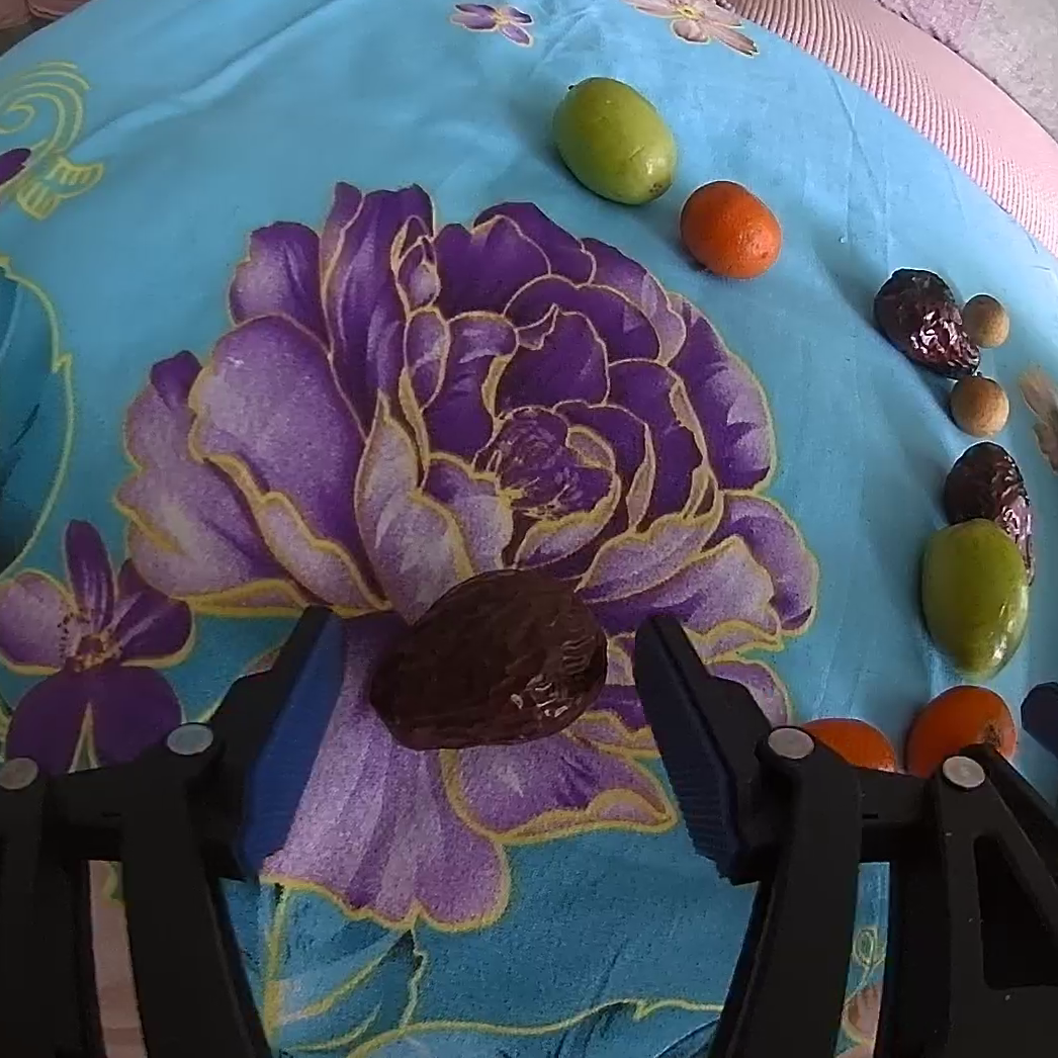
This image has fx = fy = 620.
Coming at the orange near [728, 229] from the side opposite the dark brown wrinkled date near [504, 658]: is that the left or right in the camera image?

right

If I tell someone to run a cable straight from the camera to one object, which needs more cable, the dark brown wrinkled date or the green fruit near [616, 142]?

the green fruit

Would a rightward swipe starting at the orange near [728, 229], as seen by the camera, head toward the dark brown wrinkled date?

no

